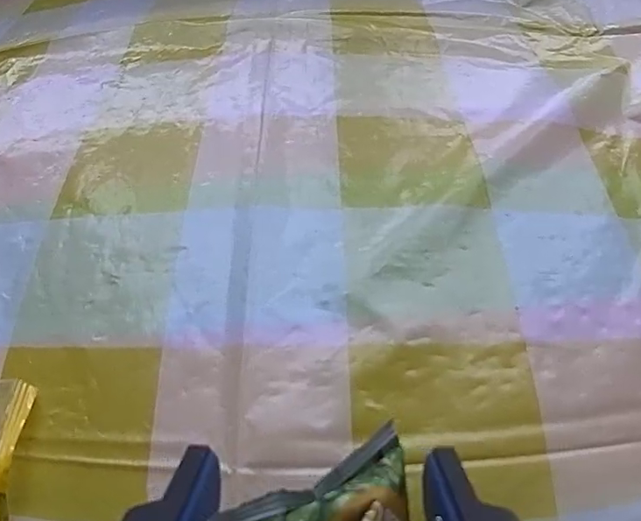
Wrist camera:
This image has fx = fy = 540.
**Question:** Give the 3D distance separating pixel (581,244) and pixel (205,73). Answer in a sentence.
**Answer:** I get 18.6cm.

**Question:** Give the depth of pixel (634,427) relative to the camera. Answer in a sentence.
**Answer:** Pixel (634,427) sits about 13.9cm away.

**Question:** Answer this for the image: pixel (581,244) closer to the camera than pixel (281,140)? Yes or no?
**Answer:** Yes

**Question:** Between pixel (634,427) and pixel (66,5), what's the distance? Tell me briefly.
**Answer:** Roughly 40.9cm.

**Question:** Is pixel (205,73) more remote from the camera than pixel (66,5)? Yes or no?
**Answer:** No

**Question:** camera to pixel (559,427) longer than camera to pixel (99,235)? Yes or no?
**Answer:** No

